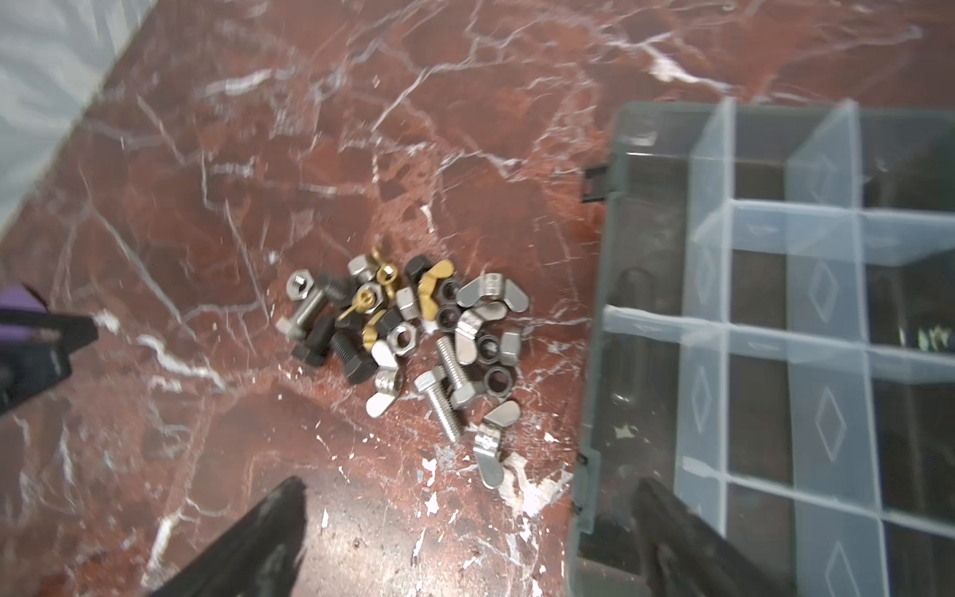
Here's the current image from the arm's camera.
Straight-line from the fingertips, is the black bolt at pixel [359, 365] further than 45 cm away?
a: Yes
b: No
b

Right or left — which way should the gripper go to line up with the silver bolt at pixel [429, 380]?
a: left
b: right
a

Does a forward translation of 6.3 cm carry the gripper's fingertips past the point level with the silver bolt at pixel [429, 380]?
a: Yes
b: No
b

